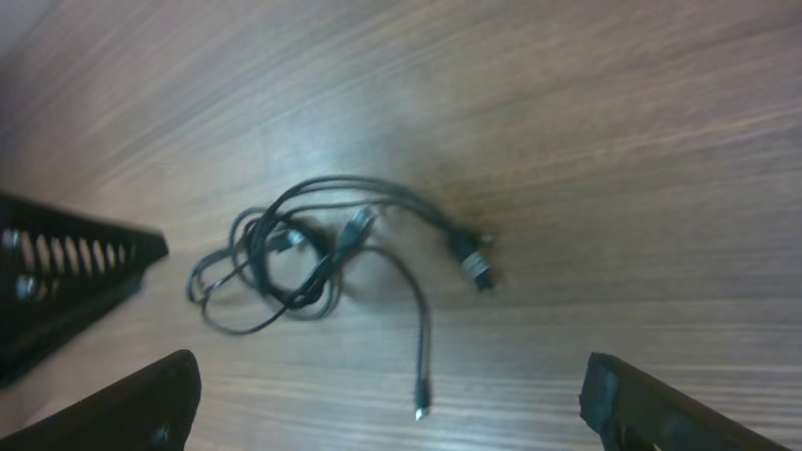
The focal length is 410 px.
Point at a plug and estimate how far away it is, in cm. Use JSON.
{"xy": [464, 244], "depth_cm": 28.3}
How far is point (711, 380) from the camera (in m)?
0.218
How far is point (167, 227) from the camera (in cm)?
45.0
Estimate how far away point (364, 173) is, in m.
0.322
